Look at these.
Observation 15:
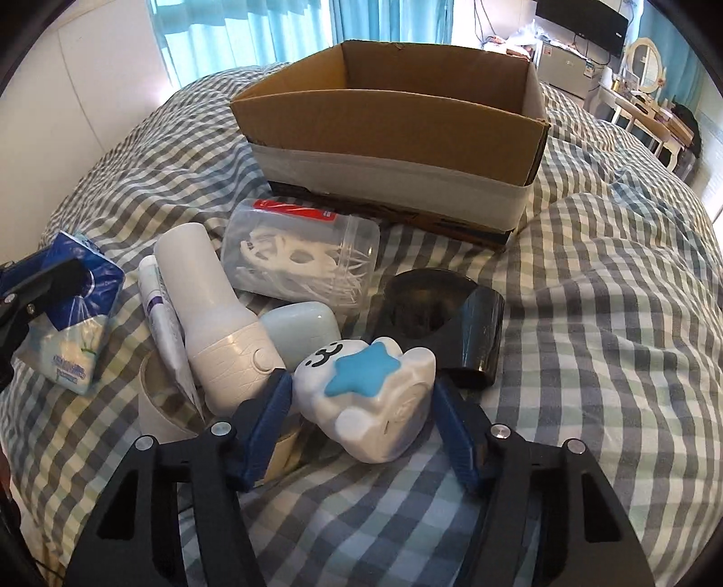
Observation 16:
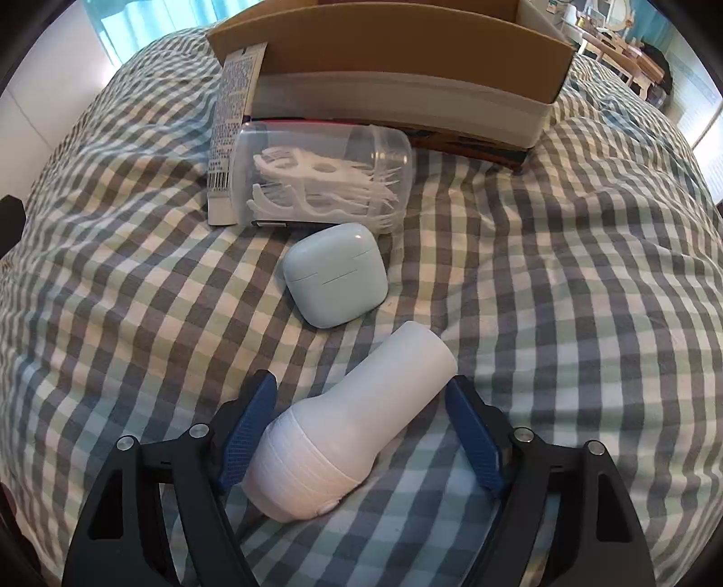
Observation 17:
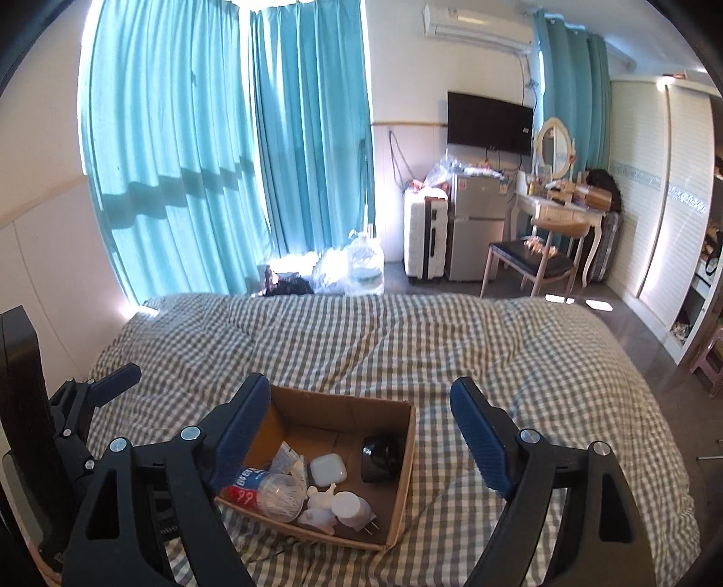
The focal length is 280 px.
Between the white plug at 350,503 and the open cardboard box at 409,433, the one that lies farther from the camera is the open cardboard box.
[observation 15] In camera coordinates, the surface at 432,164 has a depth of 149 mm.
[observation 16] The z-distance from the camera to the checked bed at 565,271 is 111 mm.
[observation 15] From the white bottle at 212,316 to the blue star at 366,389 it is 75 mm.
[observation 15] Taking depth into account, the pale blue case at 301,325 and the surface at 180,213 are 149 mm apart.
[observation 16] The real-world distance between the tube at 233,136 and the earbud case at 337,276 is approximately 100 mm.
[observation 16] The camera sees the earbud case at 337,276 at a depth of 137 mm.
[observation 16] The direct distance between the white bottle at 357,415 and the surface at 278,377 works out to 54 mm.
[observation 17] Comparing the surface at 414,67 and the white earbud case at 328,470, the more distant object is the surface at 414,67.
